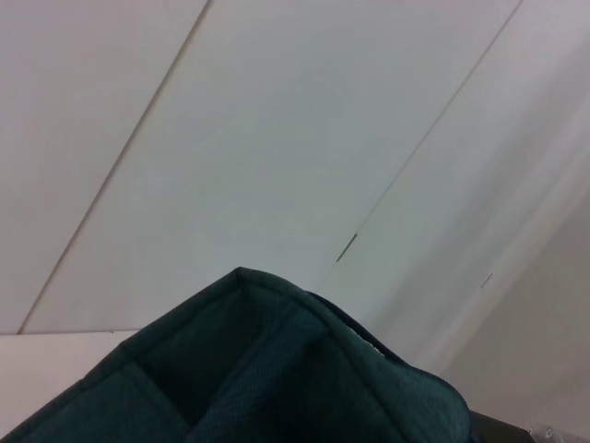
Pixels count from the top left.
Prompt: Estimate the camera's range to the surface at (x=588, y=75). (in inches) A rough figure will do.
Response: 37 in

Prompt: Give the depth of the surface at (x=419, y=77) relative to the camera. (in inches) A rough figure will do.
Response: 23 in

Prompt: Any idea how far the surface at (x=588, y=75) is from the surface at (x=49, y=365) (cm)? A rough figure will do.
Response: 93 cm

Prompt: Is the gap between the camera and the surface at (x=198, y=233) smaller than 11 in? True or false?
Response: false

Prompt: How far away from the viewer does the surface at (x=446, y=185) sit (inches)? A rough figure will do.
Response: 32 in

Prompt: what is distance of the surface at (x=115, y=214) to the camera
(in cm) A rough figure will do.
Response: 40 cm

